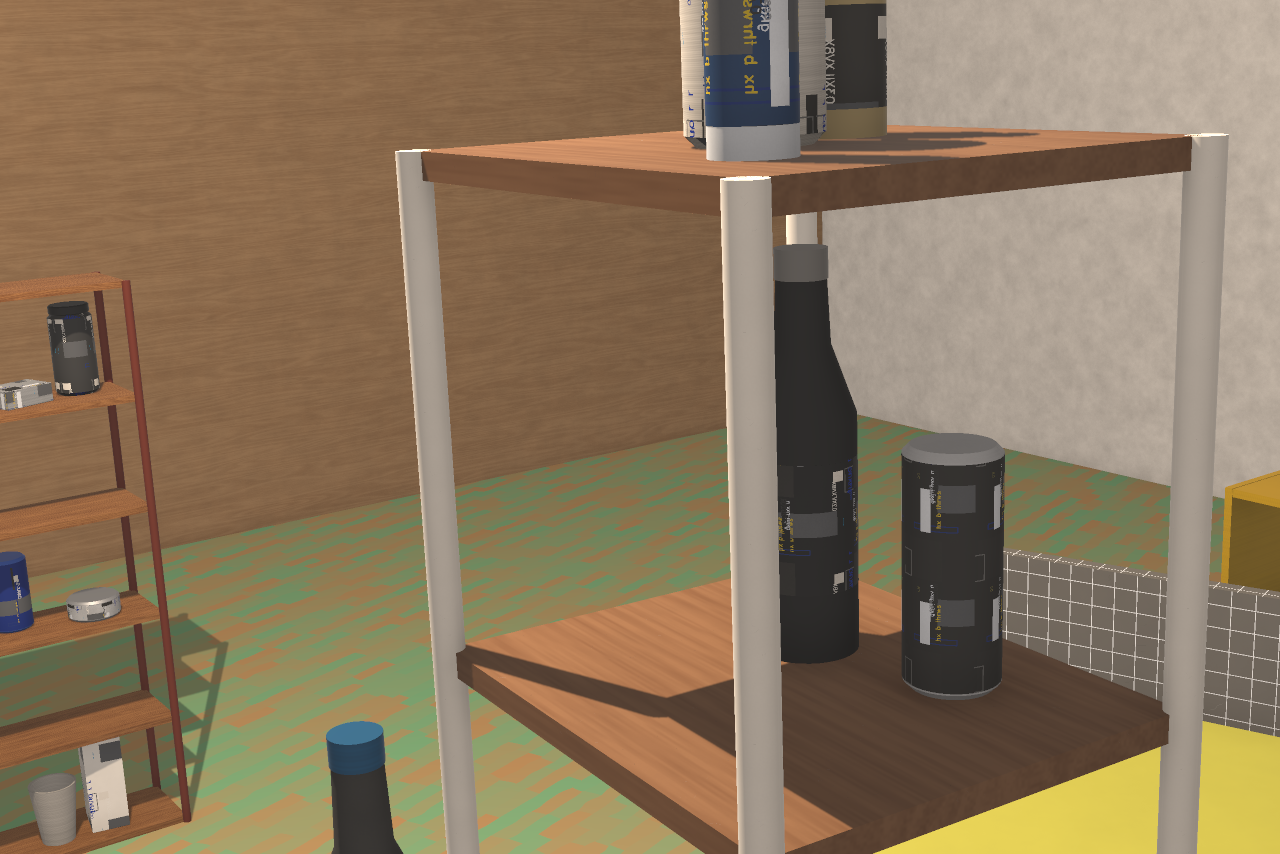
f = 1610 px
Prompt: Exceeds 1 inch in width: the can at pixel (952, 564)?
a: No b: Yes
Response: b: Yes

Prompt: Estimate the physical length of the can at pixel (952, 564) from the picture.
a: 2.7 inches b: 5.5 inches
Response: b: 5.5 inches

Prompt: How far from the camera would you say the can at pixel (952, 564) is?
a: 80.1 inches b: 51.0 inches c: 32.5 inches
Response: c: 32.5 inches

